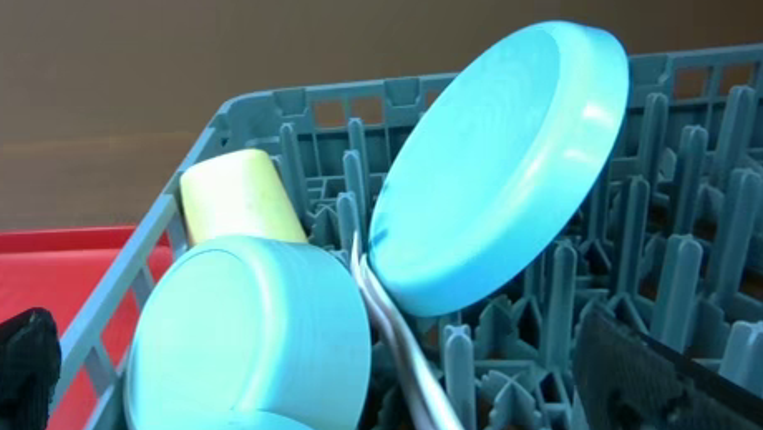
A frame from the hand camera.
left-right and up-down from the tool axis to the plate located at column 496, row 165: 0.081 metres right, 0.041 metres down
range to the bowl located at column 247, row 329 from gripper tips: 0.122 metres
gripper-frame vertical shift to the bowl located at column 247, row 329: 0.082 metres down
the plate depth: 0.244 metres
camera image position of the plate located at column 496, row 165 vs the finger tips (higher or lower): higher
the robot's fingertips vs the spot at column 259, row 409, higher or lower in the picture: higher
